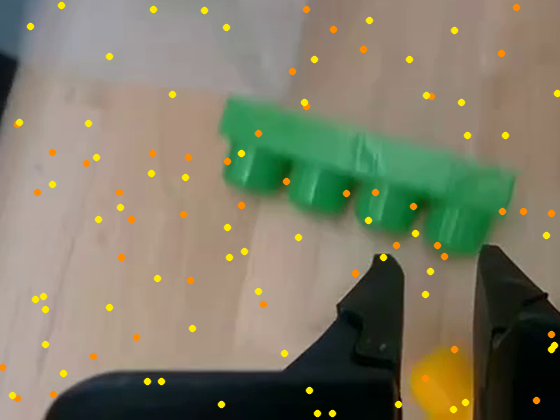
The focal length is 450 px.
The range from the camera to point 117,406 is 43 millimeters.
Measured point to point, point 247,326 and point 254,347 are 10 millimeters apart.
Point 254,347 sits 214 millimeters from the camera.
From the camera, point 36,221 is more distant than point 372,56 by 35 millimeters.
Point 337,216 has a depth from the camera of 213 millimeters.
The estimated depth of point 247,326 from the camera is 216 millimeters.
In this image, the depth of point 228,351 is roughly 217 millimeters.
